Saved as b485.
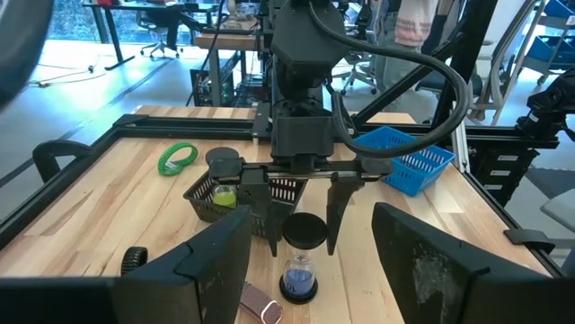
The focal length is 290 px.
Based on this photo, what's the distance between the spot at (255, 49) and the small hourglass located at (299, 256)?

1.706 metres.

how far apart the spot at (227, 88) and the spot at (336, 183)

2.363 metres.

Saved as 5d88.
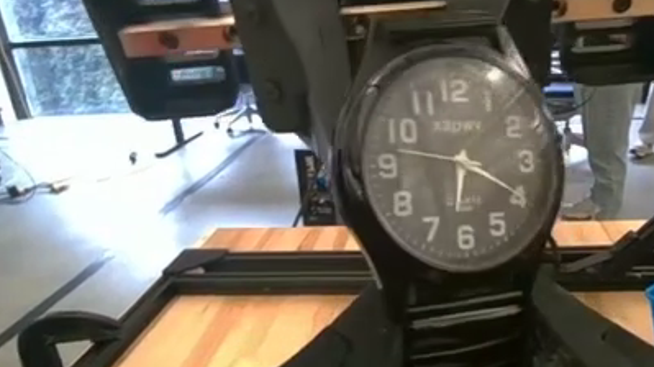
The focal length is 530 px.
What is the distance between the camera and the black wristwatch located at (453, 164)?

0.078 metres.

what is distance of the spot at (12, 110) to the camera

5.107 metres.

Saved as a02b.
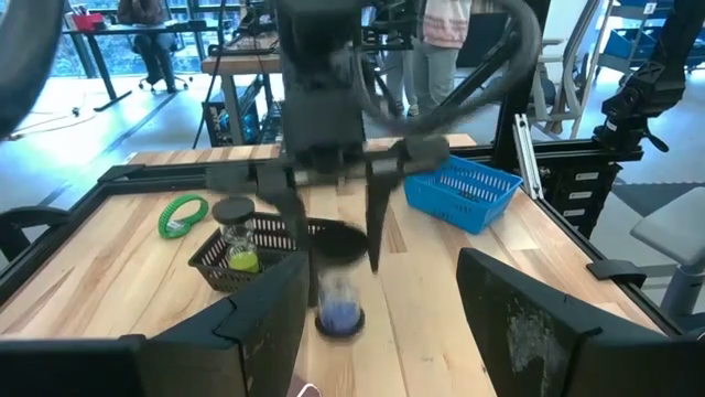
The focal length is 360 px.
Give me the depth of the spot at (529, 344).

0.071 metres.

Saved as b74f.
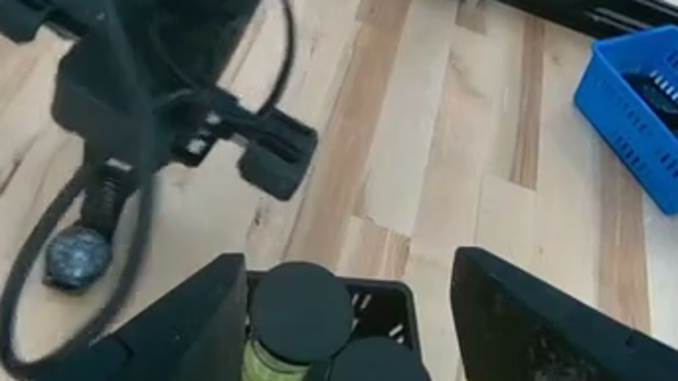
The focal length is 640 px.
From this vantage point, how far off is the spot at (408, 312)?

0.354 metres.

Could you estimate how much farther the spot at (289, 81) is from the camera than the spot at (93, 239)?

0.133 metres.

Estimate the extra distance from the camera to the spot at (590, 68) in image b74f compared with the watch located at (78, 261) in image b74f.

0.186 metres.

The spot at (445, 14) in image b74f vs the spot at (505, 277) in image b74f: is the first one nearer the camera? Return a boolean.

False

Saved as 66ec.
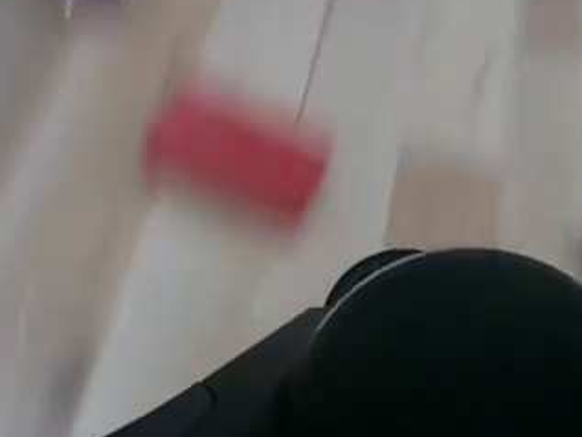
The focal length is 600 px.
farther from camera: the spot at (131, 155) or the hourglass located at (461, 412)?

The spot at (131, 155).

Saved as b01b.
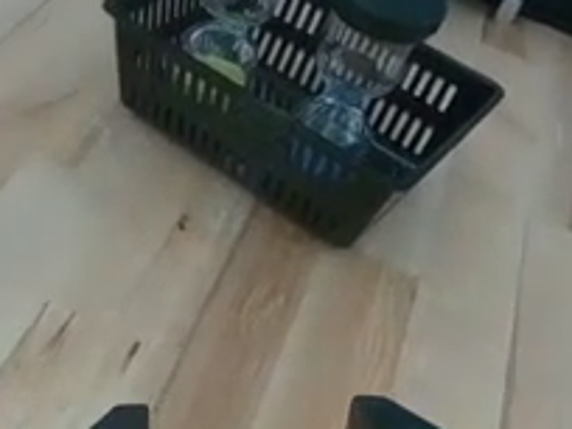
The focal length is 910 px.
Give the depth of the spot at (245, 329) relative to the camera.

0.352 metres.

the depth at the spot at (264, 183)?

0.404 metres.

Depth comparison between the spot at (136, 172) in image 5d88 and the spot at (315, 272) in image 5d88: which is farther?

The spot at (136, 172) in image 5d88.

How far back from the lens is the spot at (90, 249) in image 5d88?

3.023 metres.

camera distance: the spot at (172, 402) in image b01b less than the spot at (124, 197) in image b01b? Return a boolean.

True

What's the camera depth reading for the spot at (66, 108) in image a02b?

3.837 metres.

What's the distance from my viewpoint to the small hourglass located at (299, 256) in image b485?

0.312 metres.

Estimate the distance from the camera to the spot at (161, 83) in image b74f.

0.266 metres.

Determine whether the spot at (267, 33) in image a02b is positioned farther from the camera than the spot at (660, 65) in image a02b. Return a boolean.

True

